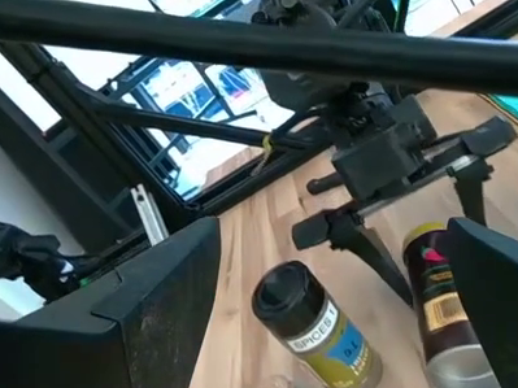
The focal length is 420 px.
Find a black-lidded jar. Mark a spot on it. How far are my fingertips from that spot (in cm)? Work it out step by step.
Where the fingertips would meet: at (336, 235), depth ≈ 10.9 cm
Black-lidded jar: at (297, 312), depth ≈ 24.6 cm
Forward = object depth − fingertip depth = 24.6 − 10.9 = 13.7 cm
Right of the fingertips ≈ -0.9 cm
Down from the fingertips ≈ 6.8 cm
Distance = √(forward² + right² + down²) = √(13.7² + (-0.9)² + 6.8²) = 15.3 cm
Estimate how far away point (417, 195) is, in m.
0.428
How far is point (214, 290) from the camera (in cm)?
10.1
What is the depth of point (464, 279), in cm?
9.6
